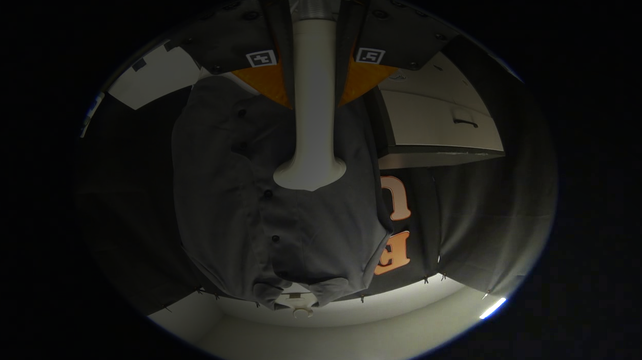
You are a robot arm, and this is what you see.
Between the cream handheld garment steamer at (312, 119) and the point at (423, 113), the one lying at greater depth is the point at (423, 113).
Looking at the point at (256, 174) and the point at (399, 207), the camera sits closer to the point at (256, 174).
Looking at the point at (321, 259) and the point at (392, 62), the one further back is the point at (321, 259).
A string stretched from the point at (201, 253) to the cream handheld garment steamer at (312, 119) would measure 0.376m.
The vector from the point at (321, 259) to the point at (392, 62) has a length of 0.359m.
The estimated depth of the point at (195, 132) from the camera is 0.252m.
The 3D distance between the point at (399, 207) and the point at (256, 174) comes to 0.944m.
